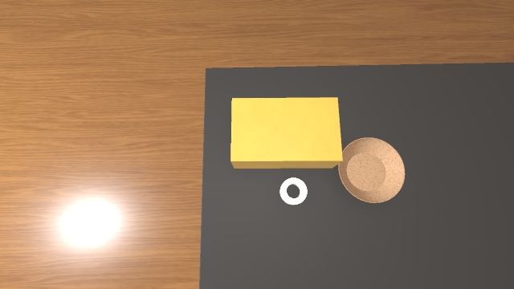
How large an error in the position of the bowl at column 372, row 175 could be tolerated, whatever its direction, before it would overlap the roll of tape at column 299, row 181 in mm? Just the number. 75
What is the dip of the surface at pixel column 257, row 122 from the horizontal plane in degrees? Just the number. 0
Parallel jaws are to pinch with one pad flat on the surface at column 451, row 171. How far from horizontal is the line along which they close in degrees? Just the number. 90
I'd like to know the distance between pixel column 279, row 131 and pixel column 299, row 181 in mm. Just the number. 127
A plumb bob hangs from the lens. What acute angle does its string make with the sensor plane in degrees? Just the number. 76
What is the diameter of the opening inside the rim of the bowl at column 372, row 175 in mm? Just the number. 141
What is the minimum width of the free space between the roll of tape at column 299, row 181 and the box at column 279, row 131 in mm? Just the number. 24
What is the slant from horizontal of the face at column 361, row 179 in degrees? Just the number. 0
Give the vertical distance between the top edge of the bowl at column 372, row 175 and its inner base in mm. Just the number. 32
